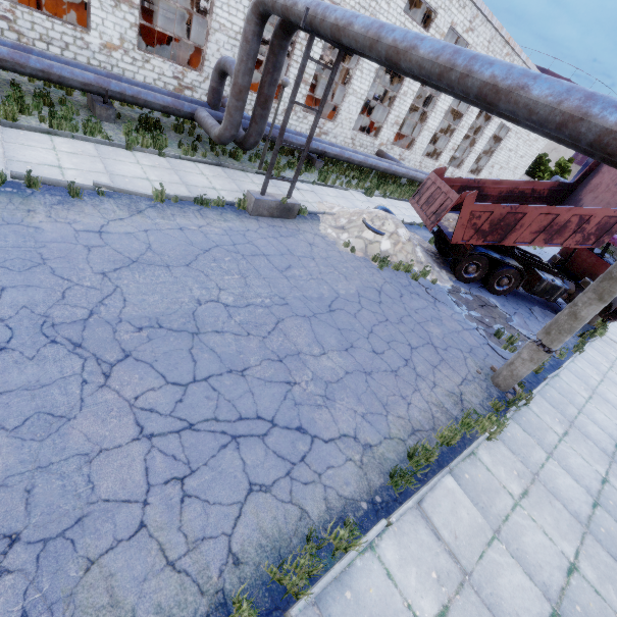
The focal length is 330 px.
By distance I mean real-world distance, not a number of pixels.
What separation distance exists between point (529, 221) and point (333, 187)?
8718 mm

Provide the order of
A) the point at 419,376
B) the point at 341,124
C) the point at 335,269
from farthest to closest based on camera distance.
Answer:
the point at 341,124, the point at 335,269, the point at 419,376

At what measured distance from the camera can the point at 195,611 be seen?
312 centimetres

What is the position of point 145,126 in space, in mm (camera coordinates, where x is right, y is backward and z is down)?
(-5972, -12049, -6657)

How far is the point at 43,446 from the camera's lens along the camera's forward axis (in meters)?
3.66

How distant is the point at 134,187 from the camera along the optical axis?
8.73m

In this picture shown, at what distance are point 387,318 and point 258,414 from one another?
4770mm

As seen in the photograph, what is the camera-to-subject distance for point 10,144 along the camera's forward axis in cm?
802

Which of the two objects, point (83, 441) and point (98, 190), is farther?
point (98, 190)

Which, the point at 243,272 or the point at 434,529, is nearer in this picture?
the point at 434,529

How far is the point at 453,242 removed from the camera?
11538mm

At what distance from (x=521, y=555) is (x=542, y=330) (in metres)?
4.48

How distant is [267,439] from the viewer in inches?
186

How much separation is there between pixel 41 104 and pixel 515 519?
15.6 metres

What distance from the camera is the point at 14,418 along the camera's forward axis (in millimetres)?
3756

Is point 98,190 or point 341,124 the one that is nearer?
point 98,190

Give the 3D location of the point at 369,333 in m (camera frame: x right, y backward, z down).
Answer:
(1.46, -7.73, 0.61)

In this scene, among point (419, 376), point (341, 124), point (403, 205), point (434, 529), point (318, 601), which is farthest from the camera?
point (341, 124)

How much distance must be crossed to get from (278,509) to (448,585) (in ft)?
7.80

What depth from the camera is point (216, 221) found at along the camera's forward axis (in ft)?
29.6

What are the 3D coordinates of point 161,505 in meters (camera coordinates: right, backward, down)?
(-1.62, -3.65, 2.18)

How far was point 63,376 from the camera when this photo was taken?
4309mm

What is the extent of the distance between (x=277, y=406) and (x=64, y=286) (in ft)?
13.1
